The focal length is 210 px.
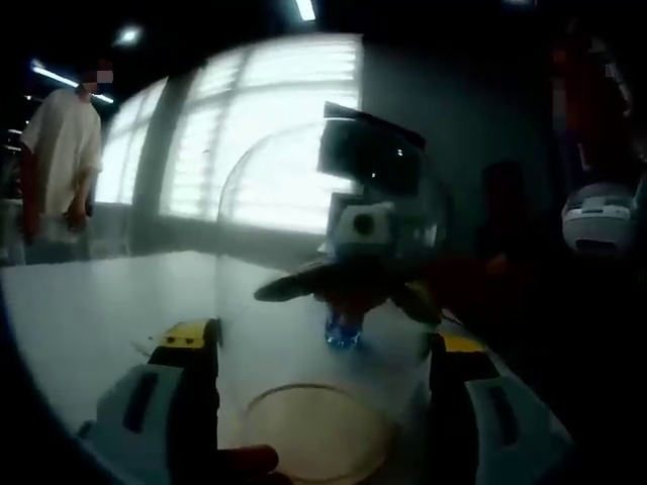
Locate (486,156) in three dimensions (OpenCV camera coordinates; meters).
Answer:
(1.015, -0.513, 1.032)

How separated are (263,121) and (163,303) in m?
1.469

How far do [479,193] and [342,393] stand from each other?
1319mm

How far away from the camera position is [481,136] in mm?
1032

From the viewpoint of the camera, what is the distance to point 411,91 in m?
1.152

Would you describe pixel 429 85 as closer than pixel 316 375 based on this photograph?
No

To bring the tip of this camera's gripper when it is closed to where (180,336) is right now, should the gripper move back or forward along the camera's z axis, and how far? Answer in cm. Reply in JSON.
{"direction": "back", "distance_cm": 5.3}

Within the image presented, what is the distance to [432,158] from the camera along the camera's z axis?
1.144m

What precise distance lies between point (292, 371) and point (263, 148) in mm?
1437

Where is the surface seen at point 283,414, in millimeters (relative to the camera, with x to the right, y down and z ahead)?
(-50, 194, 167)

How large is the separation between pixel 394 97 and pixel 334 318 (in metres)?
1.435

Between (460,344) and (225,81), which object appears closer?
(460,344)

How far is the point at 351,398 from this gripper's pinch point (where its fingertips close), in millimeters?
178

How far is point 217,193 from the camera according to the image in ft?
4.817

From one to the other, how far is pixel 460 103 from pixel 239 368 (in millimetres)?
1716

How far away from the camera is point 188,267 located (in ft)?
2.491

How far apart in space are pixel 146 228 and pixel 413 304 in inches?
95.44

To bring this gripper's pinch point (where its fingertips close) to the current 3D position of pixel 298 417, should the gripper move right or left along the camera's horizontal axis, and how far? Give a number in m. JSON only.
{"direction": "left", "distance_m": 0.030}

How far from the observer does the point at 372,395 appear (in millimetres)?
230

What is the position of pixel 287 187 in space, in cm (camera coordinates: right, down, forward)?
(-26.5, -30.7, 132.1)

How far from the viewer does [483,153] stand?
103.7 centimetres

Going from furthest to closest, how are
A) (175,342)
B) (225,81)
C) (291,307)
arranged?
(225,81)
(291,307)
(175,342)

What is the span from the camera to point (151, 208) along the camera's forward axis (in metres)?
1.590

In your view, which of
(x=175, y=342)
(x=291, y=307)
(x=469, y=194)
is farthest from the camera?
(x=469, y=194)

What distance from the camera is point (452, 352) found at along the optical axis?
0.074 m

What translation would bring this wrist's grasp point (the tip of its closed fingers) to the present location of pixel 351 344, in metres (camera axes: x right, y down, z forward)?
(0.044, 0.155, 0.244)

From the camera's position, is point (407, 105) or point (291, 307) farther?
point (407, 105)
